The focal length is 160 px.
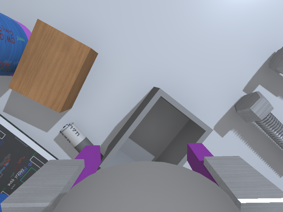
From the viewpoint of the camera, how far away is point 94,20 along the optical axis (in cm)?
18.3

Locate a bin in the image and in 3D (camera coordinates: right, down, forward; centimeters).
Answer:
(156, 133), at (1.9, 3.5, 20.3)

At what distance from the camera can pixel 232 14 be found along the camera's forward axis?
0.188 metres

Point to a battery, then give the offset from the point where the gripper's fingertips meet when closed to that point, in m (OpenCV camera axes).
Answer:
[76,138], offset (-0.078, -0.003, 0.046)

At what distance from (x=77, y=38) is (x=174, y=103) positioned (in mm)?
135

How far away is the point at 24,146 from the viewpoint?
0.188m

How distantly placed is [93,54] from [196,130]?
13.9 cm

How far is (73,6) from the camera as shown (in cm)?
18.0

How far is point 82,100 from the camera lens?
19.7 centimetres

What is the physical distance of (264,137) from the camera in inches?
8.35

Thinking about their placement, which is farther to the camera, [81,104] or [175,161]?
[81,104]

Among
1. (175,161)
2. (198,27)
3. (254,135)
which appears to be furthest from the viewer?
(254,135)

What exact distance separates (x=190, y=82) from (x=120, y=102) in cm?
9.1

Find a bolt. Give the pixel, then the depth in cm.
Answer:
(258,111), 17.4 cm

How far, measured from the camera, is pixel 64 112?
198mm

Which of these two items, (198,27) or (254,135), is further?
(254,135)

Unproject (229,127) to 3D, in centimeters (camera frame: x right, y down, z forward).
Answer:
(11.5, 2.8, 20.8)

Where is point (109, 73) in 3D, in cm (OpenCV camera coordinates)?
(-3.8, -3.9, 19.3)

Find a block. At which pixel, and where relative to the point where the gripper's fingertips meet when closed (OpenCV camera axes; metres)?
(52, 68), offset (-0.091, -0.079, 0.020)

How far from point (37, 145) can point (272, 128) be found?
286mm

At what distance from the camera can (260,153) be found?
0.706 feet
